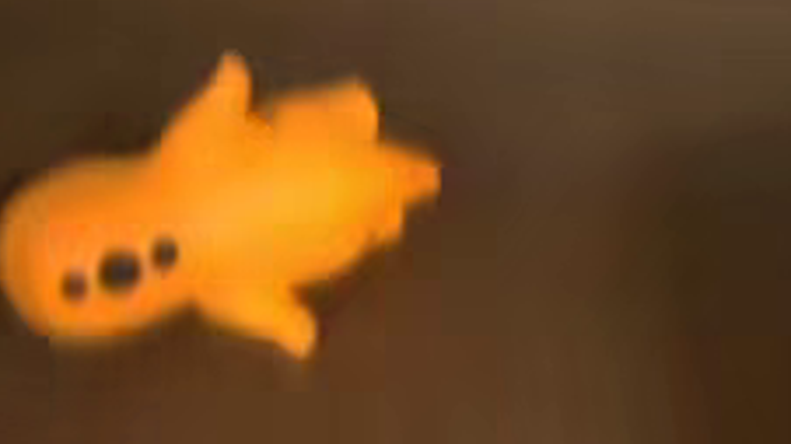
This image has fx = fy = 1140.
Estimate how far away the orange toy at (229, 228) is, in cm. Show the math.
Actual size ≈ 12.7 cm
Edges: (58, 341), (377, 132)
Apparent size = √((377 - 58)² + (341 - 132)²) = 381 px
Distance = focal length × actual size / apparent size = 1140 × 12.7 / 381 = 38.0 cm
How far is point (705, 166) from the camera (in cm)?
48.4
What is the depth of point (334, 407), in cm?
38.9
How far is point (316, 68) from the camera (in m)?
0.51
